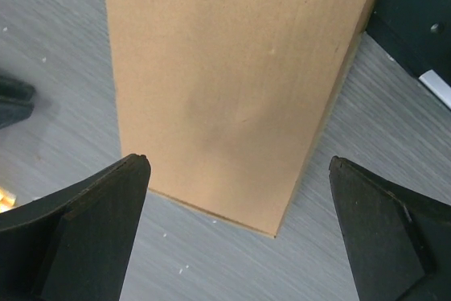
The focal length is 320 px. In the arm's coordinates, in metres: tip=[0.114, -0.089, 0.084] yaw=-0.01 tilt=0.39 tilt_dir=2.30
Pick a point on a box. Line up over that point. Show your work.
Box: at (237, 25)
Spot straight below the gripper: (256, 120)
Error right in the picture ~ -0.011 m
Error up in the picture ~ 0.053 m
Picture right, in the arm's axes = (cos(yaw), sin(yaw)) = (cos(-0.01), sin(-0.01)) = (1.000, -0.010)
Picture up, in the arm's axes = (-sin(yaw), cos(yaw)) = (0.010, 1.000)
Move = error right * picture right + error up * picture up = -0.011 * (1.000, -0.010) + 0.053 * (0.010, 1.000) = (-0.010, 0.053) m
Goal = tip + move = (0.114, -0.089) + (-0.010, 0.053) = (0.104, -0.036) m
Length of the move = sqrt((-0.010)**2 + 0.053**2) = 0.054 m
Lined up already (within 0.02 m)? 0.054 >= 0.02, so no
